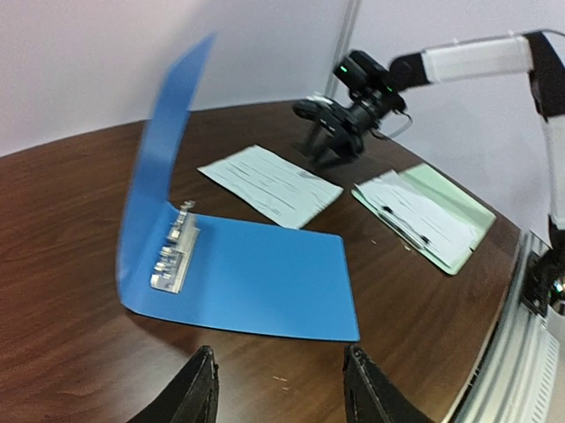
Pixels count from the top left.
How far into the scene is the point at [71, 272], counting from the camera (cm)? Just the number. 27.2
How far into the scene is the point at [71, 327], counting from the camera (cm)? Just the number. 22.7
How far into the scene is the point at [421, 250], counting from the camera (cm)? Just the number. 41.6
How far into the scene is the point at [507, 211], counting from the camera (cm)? Just the number. 62.3
